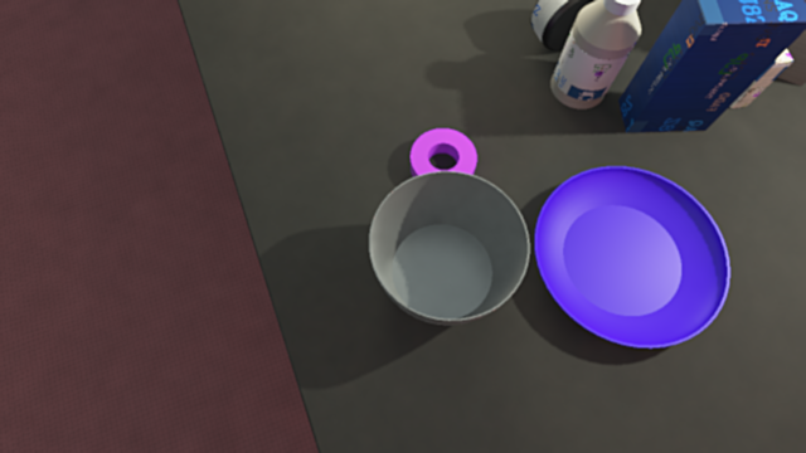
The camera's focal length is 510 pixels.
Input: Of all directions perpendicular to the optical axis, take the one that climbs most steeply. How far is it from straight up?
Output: 67 degrees
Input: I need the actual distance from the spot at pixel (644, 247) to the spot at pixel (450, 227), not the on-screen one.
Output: 18.8 cm
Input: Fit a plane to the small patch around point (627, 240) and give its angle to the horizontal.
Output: 0 degrees
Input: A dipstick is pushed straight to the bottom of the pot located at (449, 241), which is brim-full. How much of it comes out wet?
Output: 7.6 cm
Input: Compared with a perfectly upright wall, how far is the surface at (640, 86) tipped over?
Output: 0 degrees
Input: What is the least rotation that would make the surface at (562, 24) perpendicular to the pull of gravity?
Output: 90 degrees
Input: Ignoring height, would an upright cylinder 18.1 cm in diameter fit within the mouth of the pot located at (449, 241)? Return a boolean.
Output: false
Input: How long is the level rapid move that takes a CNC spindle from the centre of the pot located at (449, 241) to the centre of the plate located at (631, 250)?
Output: 17.3 cm
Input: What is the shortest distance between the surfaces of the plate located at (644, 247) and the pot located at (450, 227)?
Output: 3.0 cm
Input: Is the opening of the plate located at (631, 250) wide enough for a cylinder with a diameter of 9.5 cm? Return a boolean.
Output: true
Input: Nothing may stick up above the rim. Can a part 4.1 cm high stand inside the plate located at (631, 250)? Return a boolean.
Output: false
